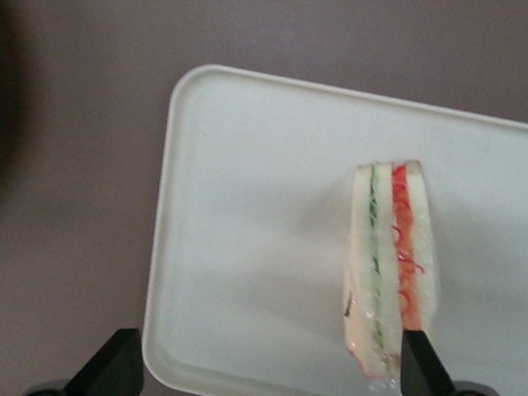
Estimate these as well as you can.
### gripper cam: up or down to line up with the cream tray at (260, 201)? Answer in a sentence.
Per the wrist feed, pointing the jaws at the cream tray at (260, 201) needs a move up.

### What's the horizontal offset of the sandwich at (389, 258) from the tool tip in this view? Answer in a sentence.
The arm's lateral step to align the jaws with the sandwich at (389, 258) is 0.070 meters to the right.

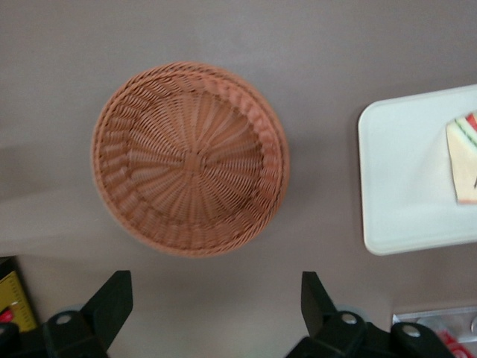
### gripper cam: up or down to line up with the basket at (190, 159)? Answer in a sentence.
Per the wrist feed, pointing the jaws at the basket needs a move up.

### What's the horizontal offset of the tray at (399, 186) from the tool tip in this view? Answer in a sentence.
The arm's lateral step to align the jaws with the tray is 0.281 meters to the right.

